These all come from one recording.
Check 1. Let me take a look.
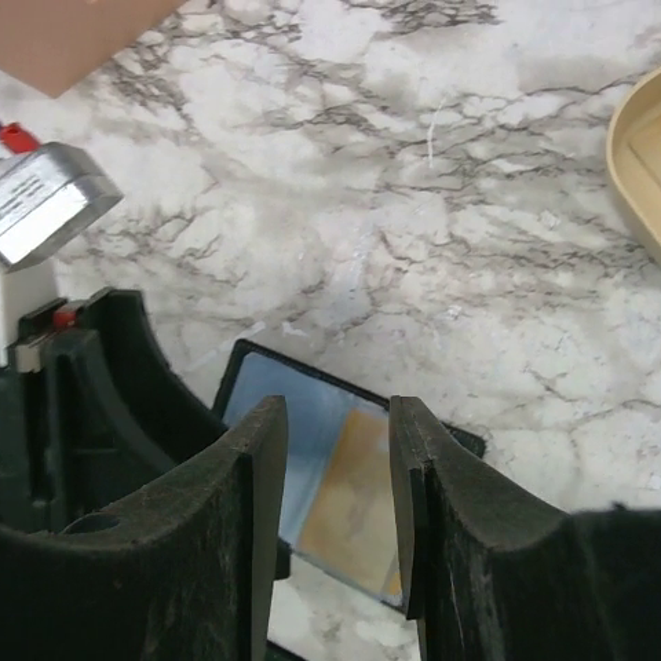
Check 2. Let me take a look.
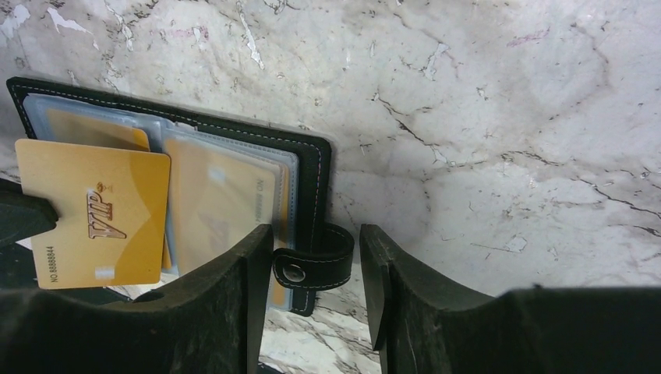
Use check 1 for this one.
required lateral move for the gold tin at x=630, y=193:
right
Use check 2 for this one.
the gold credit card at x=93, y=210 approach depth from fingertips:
1.0 centimeters
